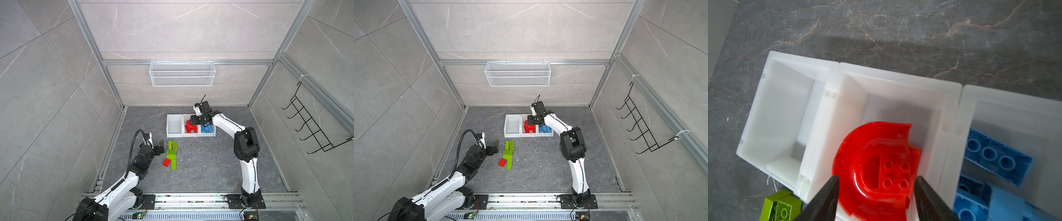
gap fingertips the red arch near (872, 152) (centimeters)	4
